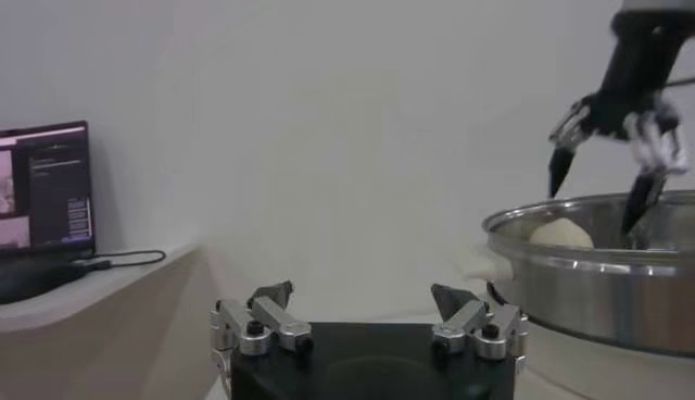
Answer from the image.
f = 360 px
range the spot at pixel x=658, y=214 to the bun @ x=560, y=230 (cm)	13.2
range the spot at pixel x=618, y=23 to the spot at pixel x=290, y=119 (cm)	50.1
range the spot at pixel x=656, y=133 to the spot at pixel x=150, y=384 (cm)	94.0
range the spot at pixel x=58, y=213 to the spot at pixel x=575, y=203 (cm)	86.5
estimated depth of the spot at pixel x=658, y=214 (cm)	42.9
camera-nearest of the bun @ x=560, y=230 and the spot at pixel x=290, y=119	bun @ x=560, y=230
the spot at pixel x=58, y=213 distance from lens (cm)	66.5
